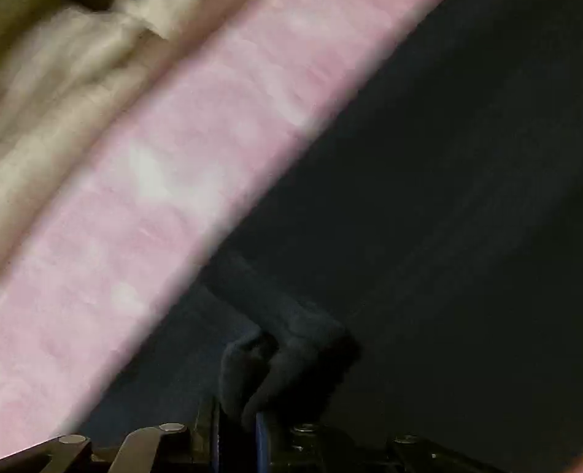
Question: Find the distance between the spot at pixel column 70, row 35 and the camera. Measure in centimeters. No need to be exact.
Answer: 43 centimeters

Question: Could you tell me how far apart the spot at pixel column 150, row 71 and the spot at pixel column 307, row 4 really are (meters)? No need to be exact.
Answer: 0.18 meters

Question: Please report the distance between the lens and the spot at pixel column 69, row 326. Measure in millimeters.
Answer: 344 millimeters

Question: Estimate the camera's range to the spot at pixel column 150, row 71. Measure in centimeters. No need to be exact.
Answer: 46 centimeters

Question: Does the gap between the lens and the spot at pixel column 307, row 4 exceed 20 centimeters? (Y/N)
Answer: Y

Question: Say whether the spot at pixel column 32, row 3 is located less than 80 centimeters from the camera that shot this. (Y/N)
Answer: Y

